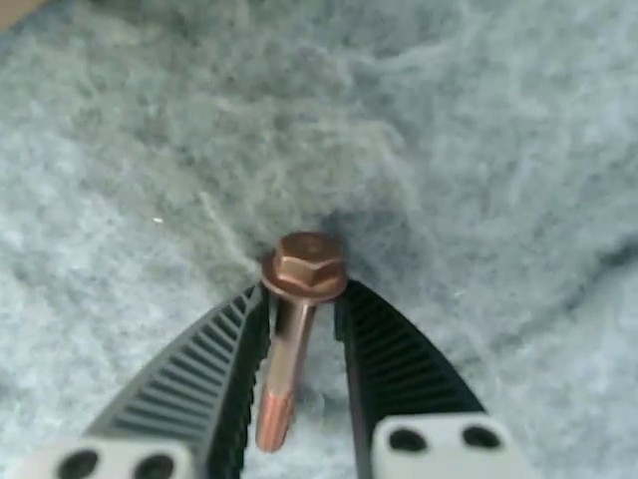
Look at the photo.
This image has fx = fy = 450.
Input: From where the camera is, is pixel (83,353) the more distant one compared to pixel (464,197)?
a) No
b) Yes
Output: b
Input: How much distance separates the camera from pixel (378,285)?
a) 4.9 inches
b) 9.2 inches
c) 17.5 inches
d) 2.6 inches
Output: a
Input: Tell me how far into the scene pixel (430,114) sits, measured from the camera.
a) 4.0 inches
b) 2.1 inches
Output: a
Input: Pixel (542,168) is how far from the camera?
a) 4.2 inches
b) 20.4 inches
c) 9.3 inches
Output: a
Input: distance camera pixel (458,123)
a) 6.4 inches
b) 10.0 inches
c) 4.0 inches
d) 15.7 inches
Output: c
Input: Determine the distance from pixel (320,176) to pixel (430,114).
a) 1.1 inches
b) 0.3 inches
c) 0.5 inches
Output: a
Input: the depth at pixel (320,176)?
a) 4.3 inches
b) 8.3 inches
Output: a
